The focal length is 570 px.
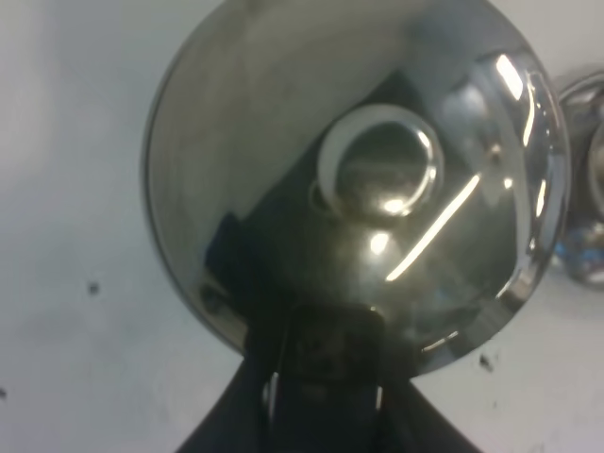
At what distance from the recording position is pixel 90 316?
0.250 meters

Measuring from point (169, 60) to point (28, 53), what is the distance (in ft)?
0.203

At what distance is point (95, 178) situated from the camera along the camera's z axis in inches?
9.89

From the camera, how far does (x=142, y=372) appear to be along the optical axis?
0.249 metres

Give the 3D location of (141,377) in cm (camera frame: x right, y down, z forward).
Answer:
(-7.2, 6.3, 24.9)

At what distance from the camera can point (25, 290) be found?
0.251 meters

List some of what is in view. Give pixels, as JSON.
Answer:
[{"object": "teapot", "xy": [359, 170]}]

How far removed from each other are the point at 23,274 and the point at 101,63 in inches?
3.85

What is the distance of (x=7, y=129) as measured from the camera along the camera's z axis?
25.3cm

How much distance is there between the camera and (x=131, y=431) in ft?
0.816

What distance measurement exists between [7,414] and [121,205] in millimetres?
104

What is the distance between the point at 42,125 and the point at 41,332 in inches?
3.54

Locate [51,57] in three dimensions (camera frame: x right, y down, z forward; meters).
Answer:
(-0.112, -0.076, 0.253)

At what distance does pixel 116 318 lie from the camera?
0.820 ft

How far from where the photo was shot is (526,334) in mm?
244
